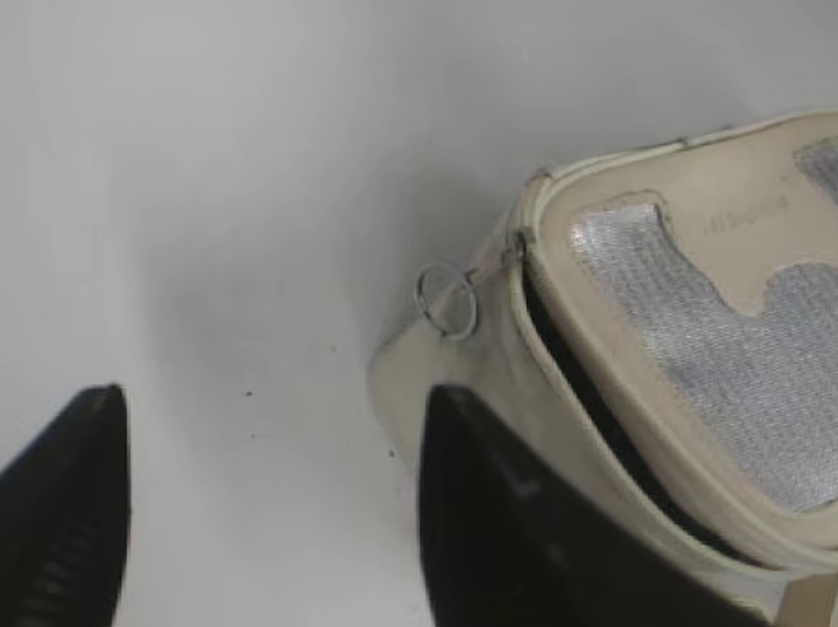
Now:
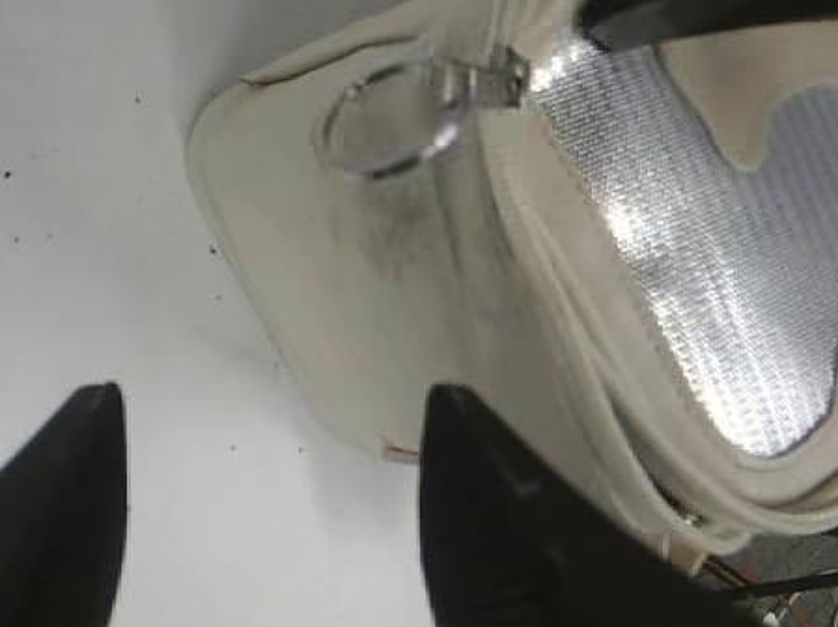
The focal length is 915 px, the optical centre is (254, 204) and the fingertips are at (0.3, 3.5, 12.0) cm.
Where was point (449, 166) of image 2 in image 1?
[497, 314]
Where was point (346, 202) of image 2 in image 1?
[453, 366]
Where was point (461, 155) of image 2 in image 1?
[502, 306]
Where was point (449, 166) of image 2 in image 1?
[497, 314]
